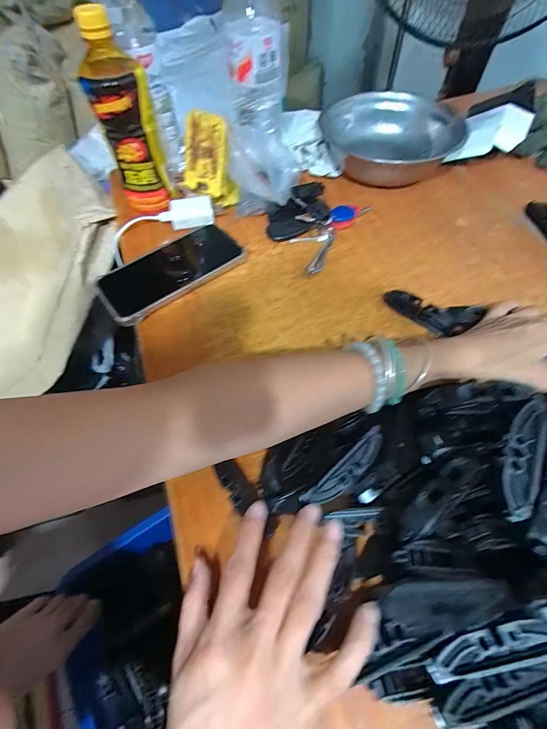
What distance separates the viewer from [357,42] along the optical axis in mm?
1141

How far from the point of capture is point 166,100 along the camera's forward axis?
0.437m

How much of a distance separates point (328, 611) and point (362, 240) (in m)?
0.387

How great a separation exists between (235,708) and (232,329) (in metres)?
0.284

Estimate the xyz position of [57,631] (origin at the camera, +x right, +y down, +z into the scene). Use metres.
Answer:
(-0.251, 0.310, 0.384)

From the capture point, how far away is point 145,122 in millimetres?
370

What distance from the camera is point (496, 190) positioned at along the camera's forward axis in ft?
1.531

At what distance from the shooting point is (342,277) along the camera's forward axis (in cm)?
38.8

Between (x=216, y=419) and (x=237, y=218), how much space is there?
343 millimetres

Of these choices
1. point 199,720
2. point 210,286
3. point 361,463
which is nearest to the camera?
point 199,720

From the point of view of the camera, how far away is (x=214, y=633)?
181mm

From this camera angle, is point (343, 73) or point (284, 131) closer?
point (284, 131)

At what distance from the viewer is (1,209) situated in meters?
0.615

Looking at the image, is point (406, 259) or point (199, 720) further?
point (406, 259)

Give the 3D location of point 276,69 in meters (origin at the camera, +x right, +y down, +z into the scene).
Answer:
(0.003, -0.372, 0.416)

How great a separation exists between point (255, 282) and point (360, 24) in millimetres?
1260

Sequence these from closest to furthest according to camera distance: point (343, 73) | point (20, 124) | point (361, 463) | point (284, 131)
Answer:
point (361, 463) < point (284, 131) < point (20, 124) < point (343, 73)

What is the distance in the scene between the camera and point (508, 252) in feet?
1.319

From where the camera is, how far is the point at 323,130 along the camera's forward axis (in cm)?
48.1

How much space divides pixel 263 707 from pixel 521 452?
205mm

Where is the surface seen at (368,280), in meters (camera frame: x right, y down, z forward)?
(0.110, -0.098, 0.384)

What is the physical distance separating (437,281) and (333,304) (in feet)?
0.413

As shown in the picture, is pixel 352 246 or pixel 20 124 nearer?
pixel 352 246
